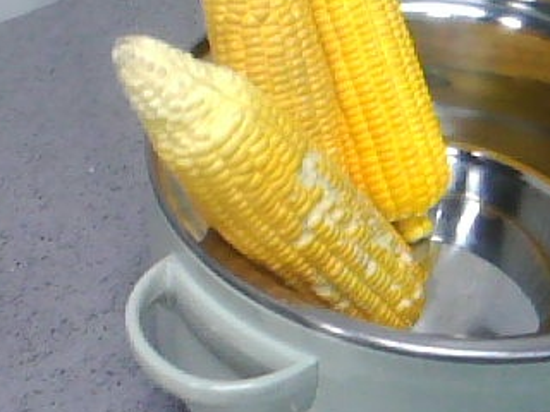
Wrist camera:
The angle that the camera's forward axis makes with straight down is 49°.
